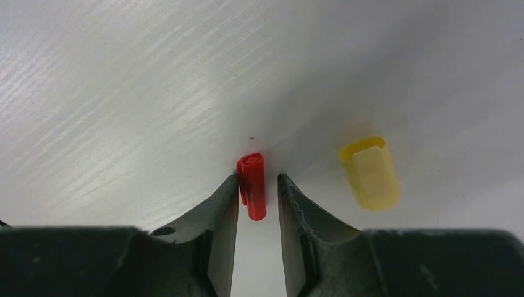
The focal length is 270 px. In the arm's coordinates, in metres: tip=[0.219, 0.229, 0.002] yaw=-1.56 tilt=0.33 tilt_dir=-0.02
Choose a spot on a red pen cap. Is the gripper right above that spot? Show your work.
Red pen cap: pixel (253, 186)
Spot straight below the gripper: (257, 179)
Error right in the image ≈ -0.002 m
Error up in the image ≈ 0.000 m
Image right, in the arm's axes = (cos(yaw), sin(yaw)) = (cos(-1.56), sin(-1.56)) = (0.011, -1.000)
Image up, in the arm's axes = (-sin(yaw), cos(yaw)) = (1.000, 0.011)
Move = error right * image right + error up * image up = -0.002 * (0.011, -1.000) + 0.000 * (1.000, 0.011) = (0.000, 0.002) m
New position = tip + move = (0.219, 0.229) + (0.000, 0.002) = (0.219, 0.231) m
Distance to move = sqrt(0.000^2 + 0.002^2) = 0.002 m
Lined up (within 0.02 m)? 0.002 < 0.02, so yes
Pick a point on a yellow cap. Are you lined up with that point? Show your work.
Yellow cap: pixel (370, 172)
Spot straight below the gripper: (257, 179)
Error right in the image ≈ 0.053 m
Error up in the image ≈ 0.016 m
Image right, in the arm's axes = (cos(yaw), sin(yaw)) = (cos(-1.56), sin(-1.56)) = (0.011, -1.000)
Image up, in the arm's axes = (-sin(yaw), cos(yaw)) = (1.000, 0.011)
Move = error right * image right + error up * image up = 0.053 * (0.011, -1.000) + 0.016 * (1.000, 0.011) = (0.017, -0.053) m
New position = tip + move = (0.219, 0.229) + (0.017, -0.053) = (0.236, 0.176) m
Distance to move = sqrt(0.017^2 + (-0.053)^2) = 0.056 m
Lined up (within 0.02 m)? 0.056 >= 0.02, so no
